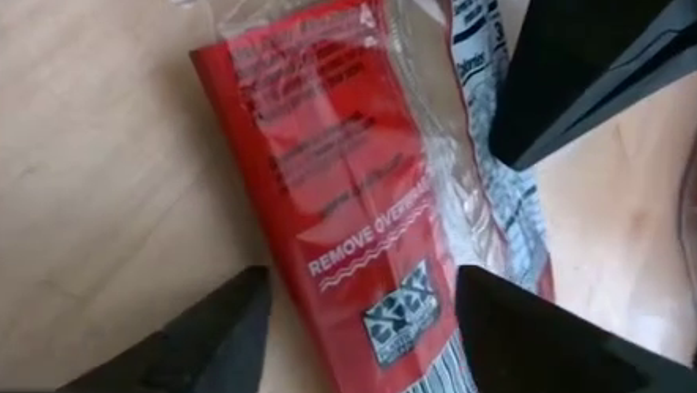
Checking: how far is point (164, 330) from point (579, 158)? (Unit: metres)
about 0.183 m
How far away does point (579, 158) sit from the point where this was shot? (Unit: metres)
about 0.208 m
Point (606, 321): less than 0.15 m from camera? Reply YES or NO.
NO
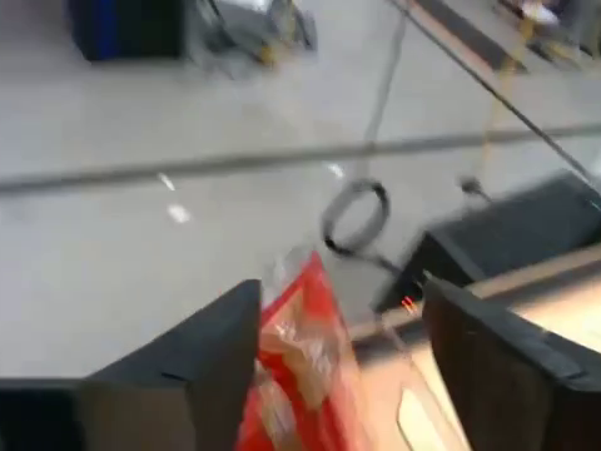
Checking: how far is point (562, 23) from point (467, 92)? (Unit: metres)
about 1.741 m
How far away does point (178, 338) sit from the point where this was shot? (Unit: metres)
about 0.071 m
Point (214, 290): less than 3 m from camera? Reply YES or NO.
YES
